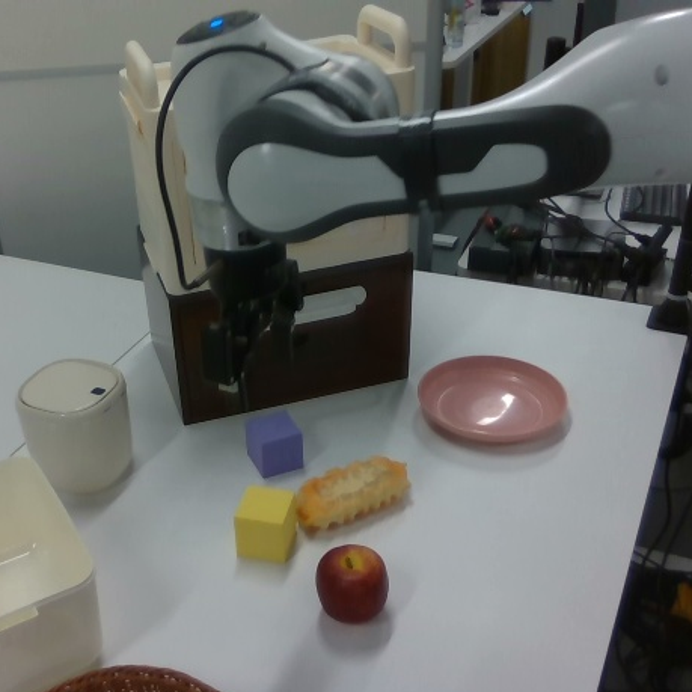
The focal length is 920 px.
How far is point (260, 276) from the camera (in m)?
0.804
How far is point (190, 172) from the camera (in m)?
0.766
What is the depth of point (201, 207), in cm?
77.1
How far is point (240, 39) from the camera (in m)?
0.688
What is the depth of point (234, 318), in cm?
82.6
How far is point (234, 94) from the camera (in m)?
0.703
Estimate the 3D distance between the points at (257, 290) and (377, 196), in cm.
21.4
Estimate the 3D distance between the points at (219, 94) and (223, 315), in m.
0.209
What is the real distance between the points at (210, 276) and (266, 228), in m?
0.181
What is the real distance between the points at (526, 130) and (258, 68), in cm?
22.3
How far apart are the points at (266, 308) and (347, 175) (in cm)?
26.5
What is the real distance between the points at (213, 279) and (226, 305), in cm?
2.6
